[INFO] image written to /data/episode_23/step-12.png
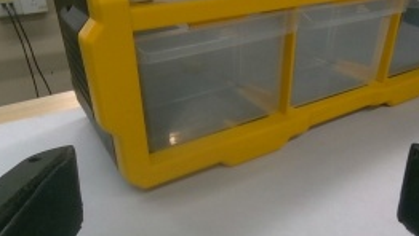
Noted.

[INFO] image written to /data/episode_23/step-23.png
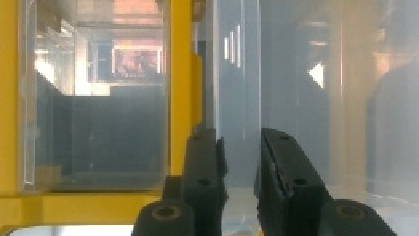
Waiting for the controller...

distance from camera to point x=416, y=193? ~166 mm.
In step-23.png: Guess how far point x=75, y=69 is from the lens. ~205 mm.
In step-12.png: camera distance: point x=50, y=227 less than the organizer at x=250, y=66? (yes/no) Yes.
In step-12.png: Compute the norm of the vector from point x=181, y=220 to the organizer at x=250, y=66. ~116 mm.
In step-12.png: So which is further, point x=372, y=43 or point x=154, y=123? Point x=372, y=43.
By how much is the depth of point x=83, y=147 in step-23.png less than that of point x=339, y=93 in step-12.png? 114 mm.
